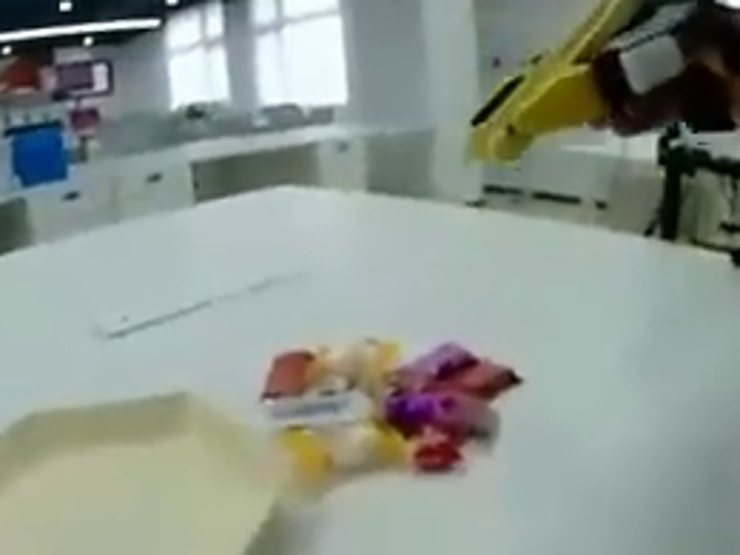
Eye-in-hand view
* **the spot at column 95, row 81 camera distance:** 5.15 m
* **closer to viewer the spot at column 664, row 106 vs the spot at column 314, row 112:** The spot at column 664, row 106
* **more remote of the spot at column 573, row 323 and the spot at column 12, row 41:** The spot at column 12, row 41
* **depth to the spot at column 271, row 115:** 5.04 m
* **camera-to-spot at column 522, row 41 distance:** 4.83 m
